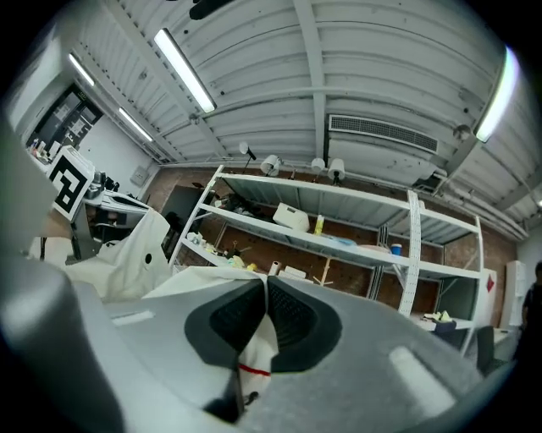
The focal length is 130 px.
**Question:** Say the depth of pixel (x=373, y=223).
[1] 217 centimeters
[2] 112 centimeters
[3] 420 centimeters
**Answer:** [2]

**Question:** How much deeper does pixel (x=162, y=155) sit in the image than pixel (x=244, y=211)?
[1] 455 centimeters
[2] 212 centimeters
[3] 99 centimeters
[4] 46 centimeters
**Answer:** [2]

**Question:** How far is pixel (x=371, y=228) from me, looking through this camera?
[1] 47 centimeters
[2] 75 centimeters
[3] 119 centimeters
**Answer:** [3]

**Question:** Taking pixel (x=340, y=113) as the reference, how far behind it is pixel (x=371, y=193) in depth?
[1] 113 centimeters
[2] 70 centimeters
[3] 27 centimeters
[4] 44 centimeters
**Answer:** [3]

